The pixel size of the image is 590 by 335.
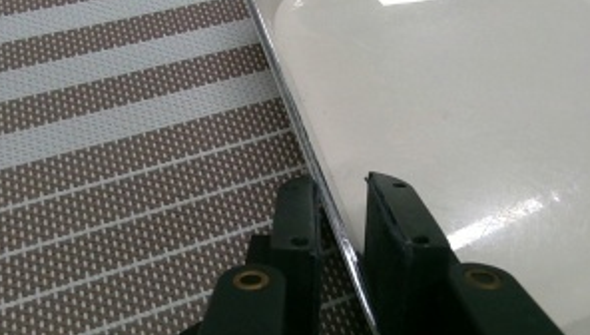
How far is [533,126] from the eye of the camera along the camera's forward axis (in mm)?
134

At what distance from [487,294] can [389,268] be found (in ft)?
0.059

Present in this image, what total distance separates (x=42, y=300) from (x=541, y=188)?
136 mm

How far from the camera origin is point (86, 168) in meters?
0.119

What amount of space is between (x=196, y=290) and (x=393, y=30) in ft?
0.345

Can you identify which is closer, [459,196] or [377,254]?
[377,254]

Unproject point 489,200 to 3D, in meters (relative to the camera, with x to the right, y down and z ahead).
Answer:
(0.055, 0.009, 0.121)

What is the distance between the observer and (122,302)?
0.339 feet

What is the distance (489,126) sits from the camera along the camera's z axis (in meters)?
0.133

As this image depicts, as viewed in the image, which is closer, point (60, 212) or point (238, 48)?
point (60, 212)

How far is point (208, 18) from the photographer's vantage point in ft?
0.481

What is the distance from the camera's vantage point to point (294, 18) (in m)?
0.147

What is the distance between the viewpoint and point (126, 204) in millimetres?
115

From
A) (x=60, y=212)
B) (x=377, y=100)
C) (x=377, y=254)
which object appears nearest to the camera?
(x=377, y=254)

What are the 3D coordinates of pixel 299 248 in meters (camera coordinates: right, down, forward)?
(0.001, 0.014, 0.075)

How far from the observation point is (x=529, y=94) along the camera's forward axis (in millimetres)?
140
